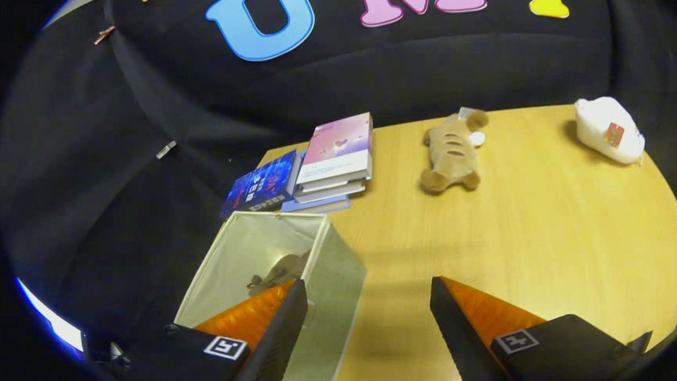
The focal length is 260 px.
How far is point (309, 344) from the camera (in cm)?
24.5
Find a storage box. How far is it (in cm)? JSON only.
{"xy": [260, 236], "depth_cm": 41.8}
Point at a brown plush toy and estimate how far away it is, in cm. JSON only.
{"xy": [447, 138], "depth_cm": 52.8}
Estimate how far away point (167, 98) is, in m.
0.715
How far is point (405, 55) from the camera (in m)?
0.626
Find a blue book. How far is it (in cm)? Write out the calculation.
Pixel: (336, 202)
Opposite edges: (280, 209), (350, 202)
Size in pixels = √((350 - 280)² + (209 - 202)²) = 70 px
Actual size ≈ 16.2 cm
Distance from the camera = focal length × actual size / size in pixels = 260 × 16.2 / 70 = 60.2 cm
